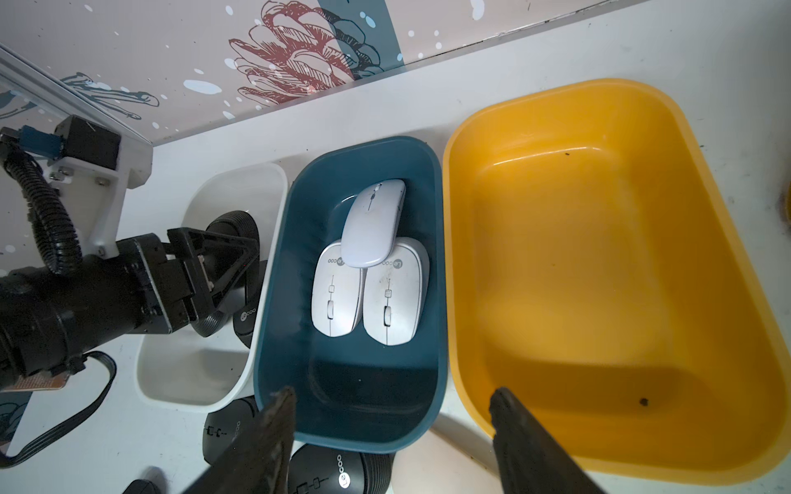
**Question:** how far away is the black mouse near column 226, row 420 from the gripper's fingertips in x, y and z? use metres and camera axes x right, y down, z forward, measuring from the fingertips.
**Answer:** (-0.164, 0.111, 0.175)

